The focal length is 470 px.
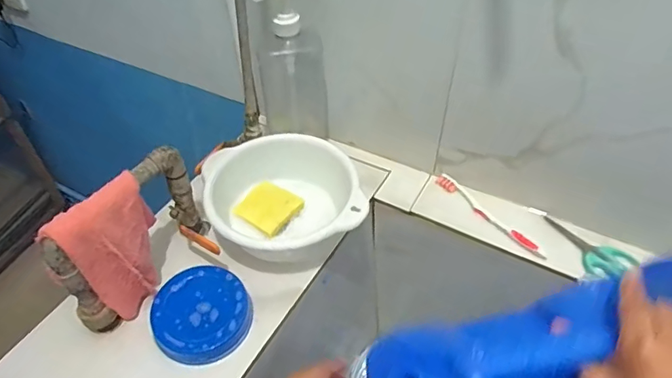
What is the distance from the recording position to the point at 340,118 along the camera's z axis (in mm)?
756

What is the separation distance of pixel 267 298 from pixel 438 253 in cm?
25.3

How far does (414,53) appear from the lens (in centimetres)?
62.1

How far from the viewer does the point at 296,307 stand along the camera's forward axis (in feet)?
1.962

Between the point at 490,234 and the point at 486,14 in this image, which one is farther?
the point at 490,234

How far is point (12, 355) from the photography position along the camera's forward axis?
0.545m

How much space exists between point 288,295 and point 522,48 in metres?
0.395

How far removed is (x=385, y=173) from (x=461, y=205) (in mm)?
123

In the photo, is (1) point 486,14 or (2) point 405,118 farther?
(2) point 405,118

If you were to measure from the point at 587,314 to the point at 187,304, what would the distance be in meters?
0.417

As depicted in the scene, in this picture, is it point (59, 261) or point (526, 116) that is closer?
point (59, 261)

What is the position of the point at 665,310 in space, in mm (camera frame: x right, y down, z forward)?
(230, 87, 362)

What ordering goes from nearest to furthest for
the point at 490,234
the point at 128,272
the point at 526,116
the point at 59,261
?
the point at 59,261, the point at 128,272, the point at 526,116, the point at 490,234

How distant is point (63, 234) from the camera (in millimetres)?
458

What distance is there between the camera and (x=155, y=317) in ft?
1.800

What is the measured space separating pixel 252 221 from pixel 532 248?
1.212 ft

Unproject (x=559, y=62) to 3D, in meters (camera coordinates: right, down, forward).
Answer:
(0.235, -0.135, 0.535)

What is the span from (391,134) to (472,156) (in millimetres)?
122

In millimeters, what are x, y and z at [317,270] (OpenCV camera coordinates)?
(-26, 108, 624)

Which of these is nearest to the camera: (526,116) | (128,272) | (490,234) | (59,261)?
(59,261)

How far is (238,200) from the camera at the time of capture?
2.178ft

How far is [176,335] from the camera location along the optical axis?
1.761 feet

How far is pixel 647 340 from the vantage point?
34.5cm
